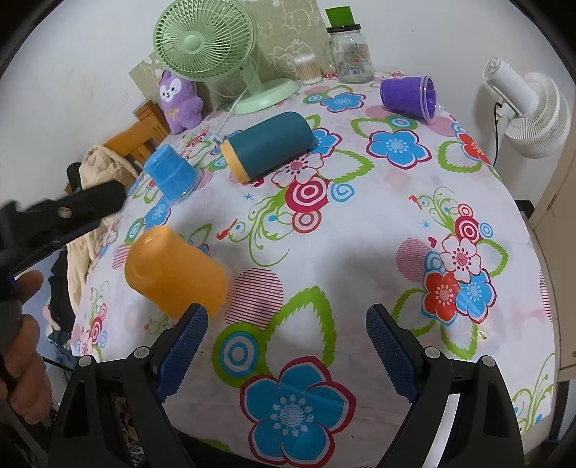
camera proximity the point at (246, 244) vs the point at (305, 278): point at (305, 278)
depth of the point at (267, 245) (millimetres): 215
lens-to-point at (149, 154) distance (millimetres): 687
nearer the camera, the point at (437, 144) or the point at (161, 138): point at (437, 144)
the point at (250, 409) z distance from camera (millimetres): 137
